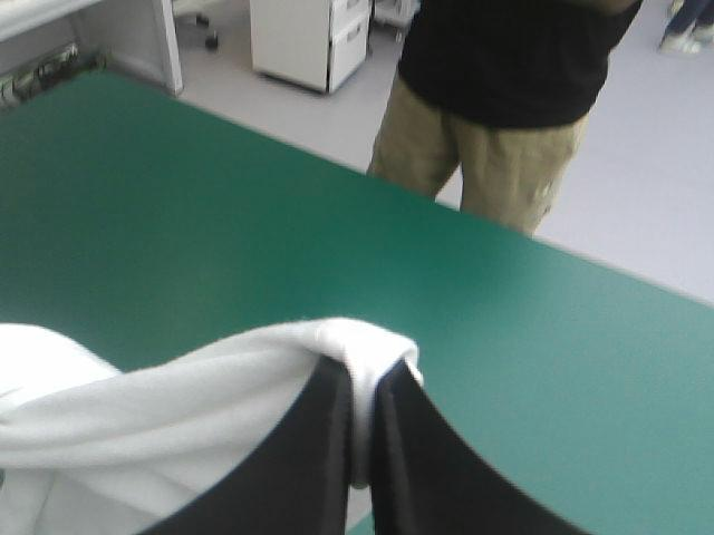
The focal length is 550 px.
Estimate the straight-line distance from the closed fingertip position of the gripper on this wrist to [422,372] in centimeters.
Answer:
51.4

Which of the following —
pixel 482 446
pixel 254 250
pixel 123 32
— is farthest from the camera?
pixel 123 32

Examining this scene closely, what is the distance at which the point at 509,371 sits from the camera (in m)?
0.63

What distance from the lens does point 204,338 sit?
0.63 meters

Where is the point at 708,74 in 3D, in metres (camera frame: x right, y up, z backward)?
(1.773, 0.843, -2.791)

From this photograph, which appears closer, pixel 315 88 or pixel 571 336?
pixel 571 336

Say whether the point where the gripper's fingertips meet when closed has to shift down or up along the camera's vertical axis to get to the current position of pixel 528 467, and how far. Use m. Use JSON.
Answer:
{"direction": "down", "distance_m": 0.192}

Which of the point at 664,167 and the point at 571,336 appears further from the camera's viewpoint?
the point at 664,167

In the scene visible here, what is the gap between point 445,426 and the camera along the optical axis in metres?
0.09

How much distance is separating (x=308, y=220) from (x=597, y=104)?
7.138 ft

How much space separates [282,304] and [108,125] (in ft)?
1.55

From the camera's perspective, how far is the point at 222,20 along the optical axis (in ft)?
10.06

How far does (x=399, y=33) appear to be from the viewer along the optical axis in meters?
3.09

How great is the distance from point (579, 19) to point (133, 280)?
65.6cm

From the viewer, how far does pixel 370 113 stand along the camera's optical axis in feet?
8.21

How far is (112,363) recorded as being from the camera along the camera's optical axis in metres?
0.60

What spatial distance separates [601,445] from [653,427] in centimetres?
6.6

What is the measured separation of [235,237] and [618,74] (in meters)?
2.59

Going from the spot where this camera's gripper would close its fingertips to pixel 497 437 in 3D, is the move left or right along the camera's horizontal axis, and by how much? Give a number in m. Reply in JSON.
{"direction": "right", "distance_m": 0.143}

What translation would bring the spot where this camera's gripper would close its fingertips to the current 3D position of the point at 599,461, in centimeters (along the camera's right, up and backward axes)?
(24.3, -19.0, -43.7)

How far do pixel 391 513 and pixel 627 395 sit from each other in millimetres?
639

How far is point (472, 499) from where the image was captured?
0.218 ft

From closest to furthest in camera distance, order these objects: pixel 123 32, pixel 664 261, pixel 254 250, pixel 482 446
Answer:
pixel 482 446, pixel 254 250, pixel 664 261, pixel 123 32

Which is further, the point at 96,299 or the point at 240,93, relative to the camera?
the point at 240,93

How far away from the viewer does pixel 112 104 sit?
0.95 metres

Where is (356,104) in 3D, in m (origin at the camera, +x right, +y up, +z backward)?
(0.002, 0.636, -2.549)

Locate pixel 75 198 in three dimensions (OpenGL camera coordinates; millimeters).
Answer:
(-390, 59, -772)
